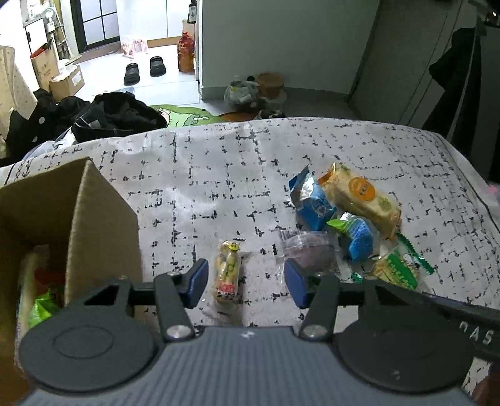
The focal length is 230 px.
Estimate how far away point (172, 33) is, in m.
1.671
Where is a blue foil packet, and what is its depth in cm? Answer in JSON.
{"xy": [308, 196], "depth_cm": 21.3}
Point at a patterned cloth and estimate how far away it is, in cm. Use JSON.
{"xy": [202, 186], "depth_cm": 24.5}
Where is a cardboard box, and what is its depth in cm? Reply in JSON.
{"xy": [66, 207], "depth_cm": 14.5}
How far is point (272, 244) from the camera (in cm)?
21.5
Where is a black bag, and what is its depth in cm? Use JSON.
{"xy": [115, 113], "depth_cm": 77.2}
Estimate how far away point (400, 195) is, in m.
0.252
